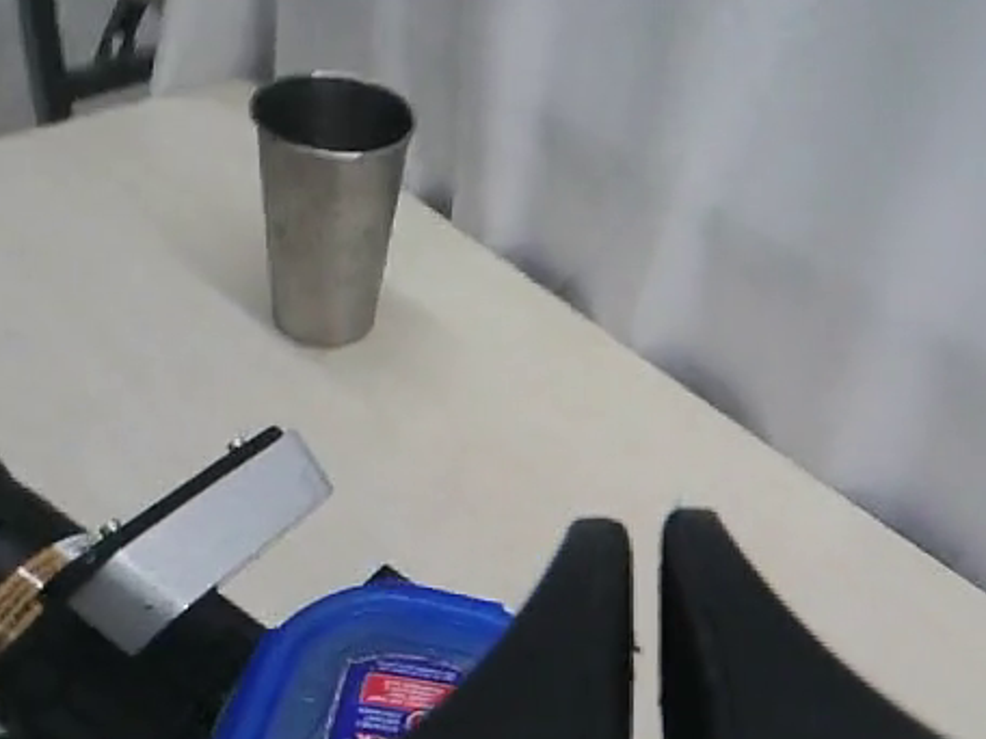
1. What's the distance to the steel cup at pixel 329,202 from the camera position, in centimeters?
62.6 centimeters
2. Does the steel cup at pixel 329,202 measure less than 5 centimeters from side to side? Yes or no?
No
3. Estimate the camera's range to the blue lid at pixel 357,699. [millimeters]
297 millimeters
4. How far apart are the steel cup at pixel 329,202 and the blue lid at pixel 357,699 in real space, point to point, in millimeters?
386 millimeters
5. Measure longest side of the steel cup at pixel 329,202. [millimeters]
173 millimeters
